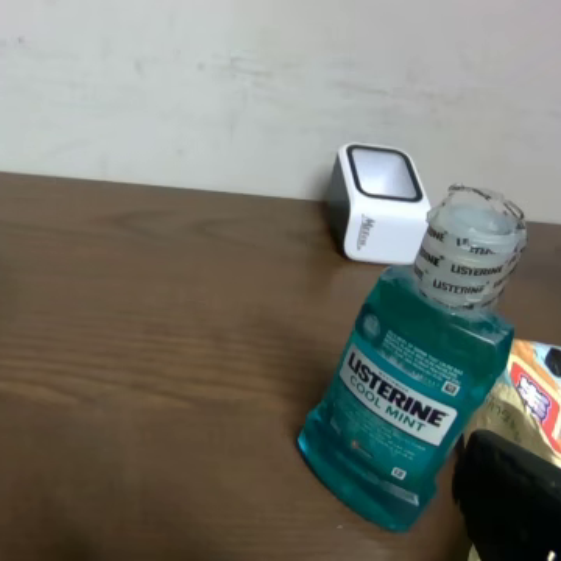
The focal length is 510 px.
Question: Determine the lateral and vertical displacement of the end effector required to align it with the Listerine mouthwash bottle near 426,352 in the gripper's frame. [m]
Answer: right 0.094 / down 0.052

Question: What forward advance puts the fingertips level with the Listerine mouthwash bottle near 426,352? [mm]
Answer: 112

